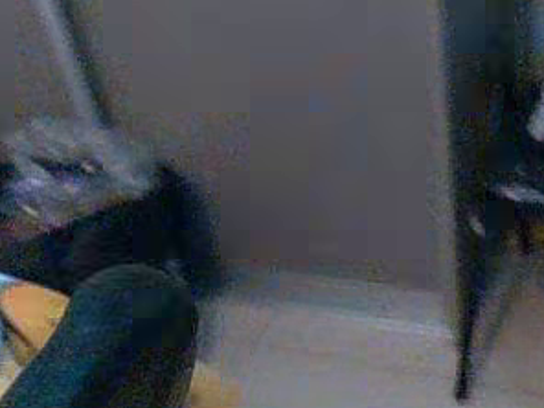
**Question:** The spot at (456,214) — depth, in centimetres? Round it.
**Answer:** 105 cm

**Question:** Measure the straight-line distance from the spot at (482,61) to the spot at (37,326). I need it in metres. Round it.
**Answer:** 0.73 m

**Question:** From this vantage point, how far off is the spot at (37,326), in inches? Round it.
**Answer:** 21 in

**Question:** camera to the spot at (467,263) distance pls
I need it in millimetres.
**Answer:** 1063 mm

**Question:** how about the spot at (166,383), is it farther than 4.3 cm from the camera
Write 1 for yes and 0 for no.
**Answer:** 1

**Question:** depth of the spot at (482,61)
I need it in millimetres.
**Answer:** 1039 mm

